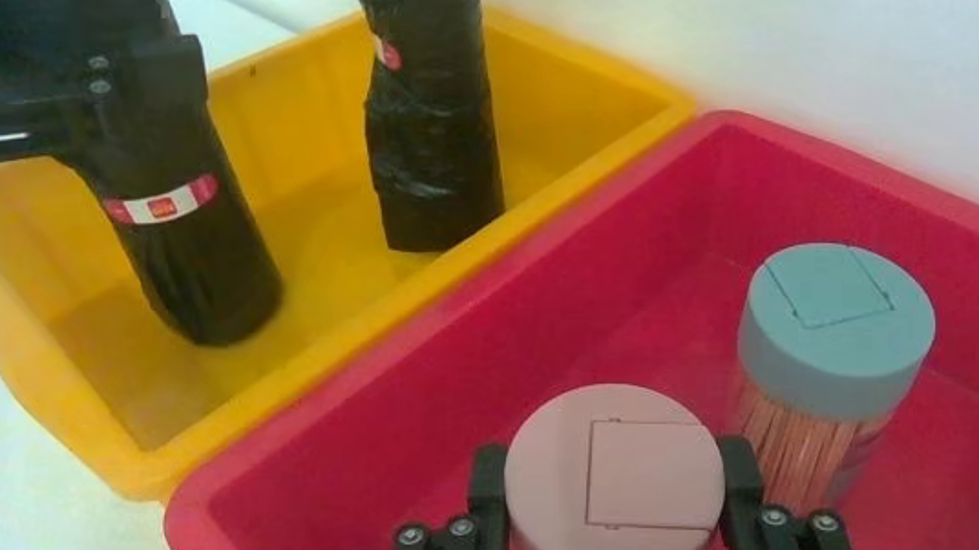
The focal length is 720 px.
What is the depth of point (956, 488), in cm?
23.6
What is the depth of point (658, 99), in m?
0.30
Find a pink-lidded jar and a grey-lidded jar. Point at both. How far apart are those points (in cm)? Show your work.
Pink-lidded jar: at (607, 477), depth ≈ 15.3 cm
Grey-lidded jar: at (835, 320), depth ≈ 18.7 cm
Gap across the image ≈ 6.9 cm
Depth gap = 18.7 - 15.3 = 3.4 cm
Total distance = sqrt(gap across the image^2 + depth gap^2) = sqrt(6.9^2 + 3.4^2) = 7.7 cm
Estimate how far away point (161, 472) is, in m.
0.17
